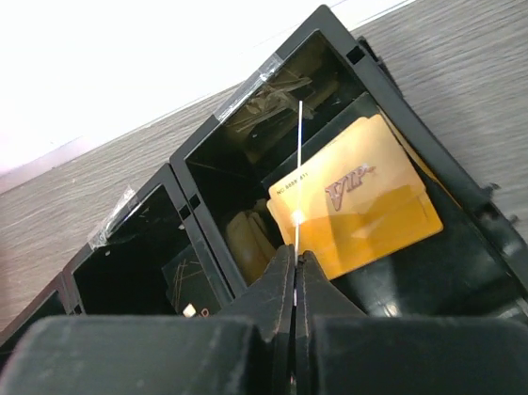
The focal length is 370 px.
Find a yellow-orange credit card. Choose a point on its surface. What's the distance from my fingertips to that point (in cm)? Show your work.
Where the fingertips would meet: at (295, 255), depth ≈ 14.9 cm
Yellow-orange credit card: at (367, 207), depth ≈ 20.5 cm
Forward = object depth - fingertip depth = 20.5 - 14.9 = 5.6 cm
Right of the fingertips ≈ 3.9 cm
Down from the fingertips ≈ -2.0 cm
Straight-line distance = √(forward² + right² + down²) = √(5.6² + 3.9² + (-2.0)²) = 7.1 cm
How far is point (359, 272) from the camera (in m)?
0.23
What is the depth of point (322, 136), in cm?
24.4
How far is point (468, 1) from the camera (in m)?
0.22
